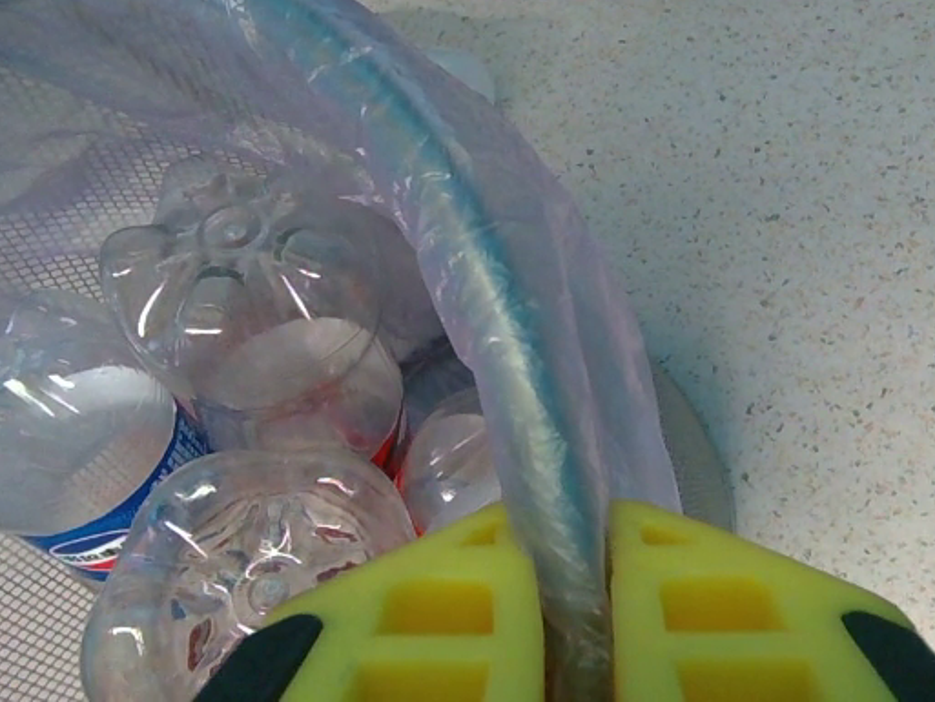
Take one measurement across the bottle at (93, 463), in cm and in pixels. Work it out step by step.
Physical span: about 8.7 cm
Opposite edges: (93, 303), (93, 582)
Apparent span = 582 - 303 = 279 px
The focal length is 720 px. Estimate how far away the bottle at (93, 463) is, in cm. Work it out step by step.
Distance from the camera = focal length * physical span / apparent span = 720 * 8.7 / 279 = 22.5 cm
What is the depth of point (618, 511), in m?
0.084
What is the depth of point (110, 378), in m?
0.211
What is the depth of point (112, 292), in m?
0.203
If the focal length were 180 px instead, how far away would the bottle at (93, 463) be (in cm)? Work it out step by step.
Distance from the camera = focal length * physical span / apparent span = 180 * 8.7 / 279 = 5.6 cm
